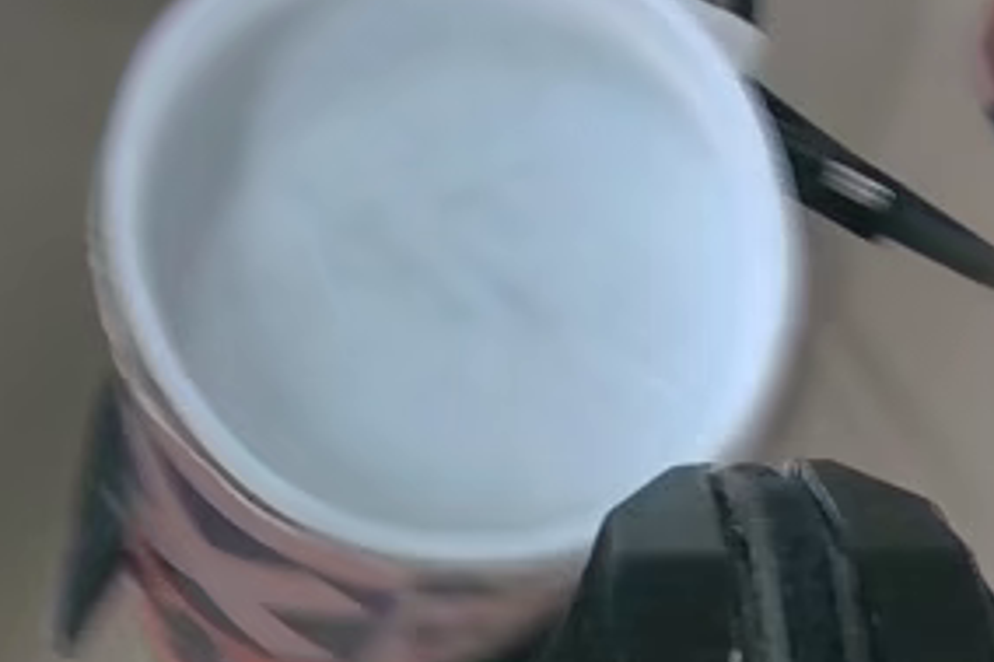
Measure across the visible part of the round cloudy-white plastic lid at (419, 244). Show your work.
Physical size ≈ 6.6 cm
Endpoints: (171, 408), (715, 49)
Size in the image = √((715 − 171)² + (408 − 49)²) = 652 px
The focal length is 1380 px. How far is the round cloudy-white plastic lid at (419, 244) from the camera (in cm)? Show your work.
Depth = focal length × physical size / size in the image = 1380 × 6.6 / 652 = 14.0 cm
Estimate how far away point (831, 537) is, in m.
0.076
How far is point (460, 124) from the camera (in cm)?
14.4
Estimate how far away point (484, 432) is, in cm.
13.5
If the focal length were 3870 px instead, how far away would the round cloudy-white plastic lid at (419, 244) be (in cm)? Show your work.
Depth = focal length × physical size / size in the image = 3870 × 6.6 / 652 = 39.2 cm
